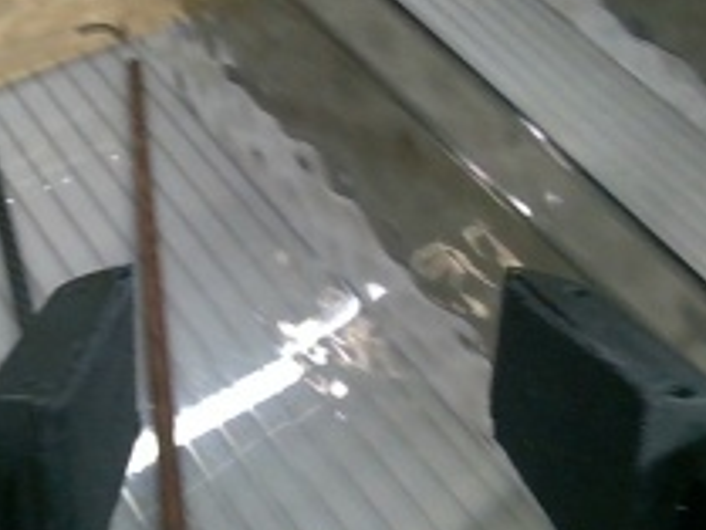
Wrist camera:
Under 4.8 cm from the camera, the surface at (99, 339)? (yes/no)

No

Would the surface at (629, 420) be farther from the viewpoint than the surface at (650, 315)? (yes/no)

No

depth of the surface at (376, 342)
Give it in centimeters. Number only.

22.3

Estimate how far from the lens the surface at (248, 518) is. Give it in centimeters. Number only.

18.6

What's the range from the camera to the surface at (501, 494)? Give it in centimeters. Number only.

20.8

what is distance of the surface at (464, 133) to the camera
Give it in centimeters. Number only.

19.2

What is the Euclidean distance between the surface at (629, 420) and the surface at (248, 518)? Give it in centimeters. Number only.

13.3

